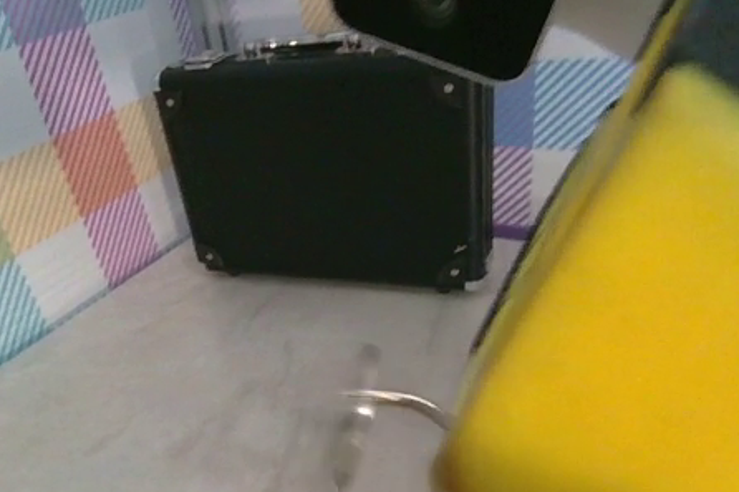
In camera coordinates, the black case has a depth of 56 cm.
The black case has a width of 30 cm.
